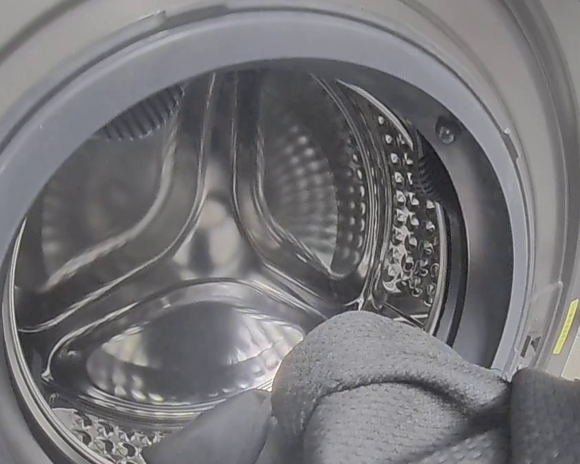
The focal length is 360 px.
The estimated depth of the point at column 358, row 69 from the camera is 5.2 inches.
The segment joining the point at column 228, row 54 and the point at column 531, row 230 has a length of 7.8 inches.
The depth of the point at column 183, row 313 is 17.0 inches.
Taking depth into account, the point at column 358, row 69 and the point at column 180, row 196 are 11.7 inches apart.
